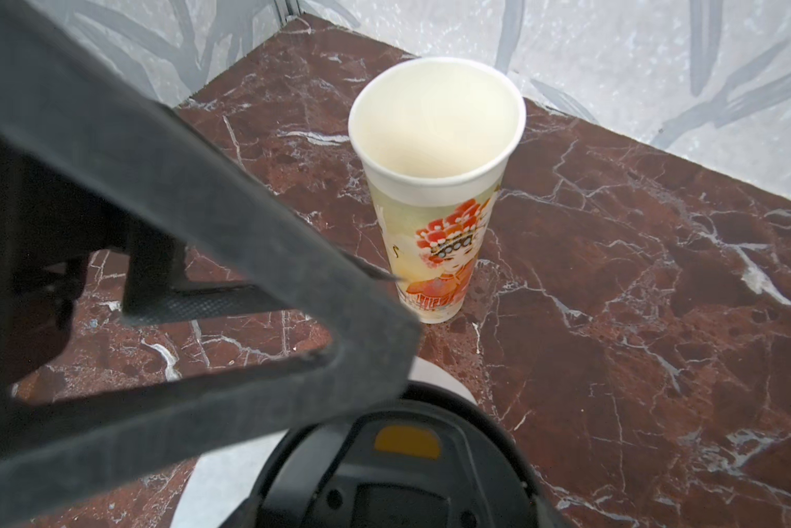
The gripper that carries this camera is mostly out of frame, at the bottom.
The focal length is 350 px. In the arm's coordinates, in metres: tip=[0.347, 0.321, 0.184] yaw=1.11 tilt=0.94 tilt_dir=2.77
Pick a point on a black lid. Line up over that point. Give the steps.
Black lid: pixel (391, 512)
Going straight down, the gripper lands at: (394, 513)
Offset right in the image ~ 0.000 m
Offset up in the image ~ 0.000 m
Image right, in the arm's axes = (cos(yaw), sin(yaw)) = (cos(1.11), sin(1.11)) = (0.445, 0.896)
Image up, in the arm's axes = (-sin(yaw), cos(yaw)) = (-0.896, 0.445)
Move = offset right * image right + offset up * image up = 0.000 * (0.445, 0.896) + 0.000 * (-0.896, 0.445) = (0.000, 0.000) m
New position = tip + move = (0.347, 0.321) + (0.000, 0.000) = (0.347, 0.321) m
Length of the move = sqrt(0.000**2 + 0.000**2) = 0.000 m
Already lined up (within 0.02 m)? 0.000 < 0.02, so yes
